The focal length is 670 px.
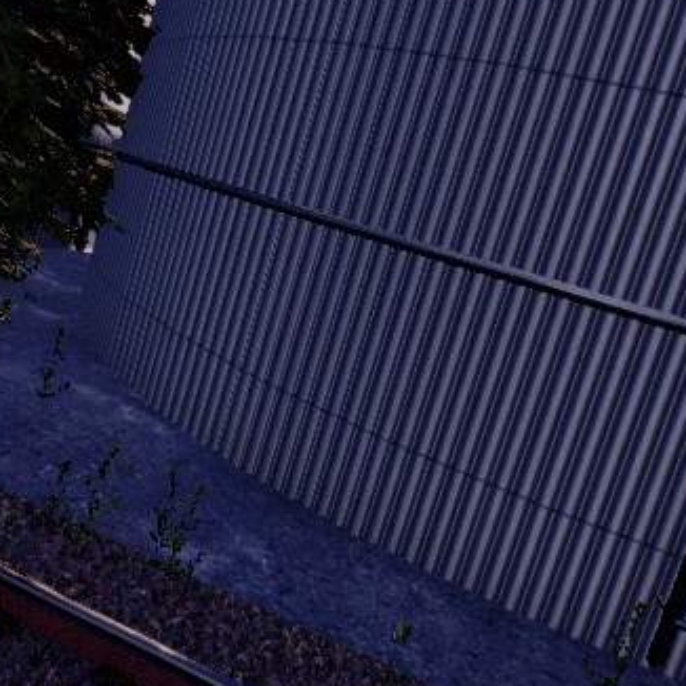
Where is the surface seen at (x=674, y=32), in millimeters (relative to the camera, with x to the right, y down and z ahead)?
(2632, -2513, 5444)

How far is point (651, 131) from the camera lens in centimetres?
557

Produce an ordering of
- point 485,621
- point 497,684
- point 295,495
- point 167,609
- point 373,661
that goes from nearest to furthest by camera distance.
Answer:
point 167,609, point 373,661, point 497,684, point 485,621, point 295,495

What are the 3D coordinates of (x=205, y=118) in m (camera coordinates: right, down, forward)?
(-1.70, -2.76, 7.87)

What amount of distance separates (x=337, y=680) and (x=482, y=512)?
2.32 m

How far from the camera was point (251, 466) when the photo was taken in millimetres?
7214

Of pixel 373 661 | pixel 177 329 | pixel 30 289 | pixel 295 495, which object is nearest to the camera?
pixel 373 661

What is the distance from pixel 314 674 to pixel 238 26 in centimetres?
665

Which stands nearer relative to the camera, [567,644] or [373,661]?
[373,661]

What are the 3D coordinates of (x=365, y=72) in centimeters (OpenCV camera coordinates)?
(20, -268, 645)

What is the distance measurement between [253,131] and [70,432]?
148 inches

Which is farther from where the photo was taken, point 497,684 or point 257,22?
point 257,22

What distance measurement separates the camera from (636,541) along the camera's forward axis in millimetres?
6044

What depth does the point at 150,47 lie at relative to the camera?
9912 mm

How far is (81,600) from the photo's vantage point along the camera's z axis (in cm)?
420

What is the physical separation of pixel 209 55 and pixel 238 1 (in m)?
0.75

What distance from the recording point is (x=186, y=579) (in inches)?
197

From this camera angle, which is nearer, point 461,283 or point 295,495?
point 461,283

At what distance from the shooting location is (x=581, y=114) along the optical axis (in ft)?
18.7

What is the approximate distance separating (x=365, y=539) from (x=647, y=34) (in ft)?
16.6

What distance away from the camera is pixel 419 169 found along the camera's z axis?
6239 mm

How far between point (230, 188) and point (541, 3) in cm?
364

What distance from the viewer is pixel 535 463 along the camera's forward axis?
6.12 m
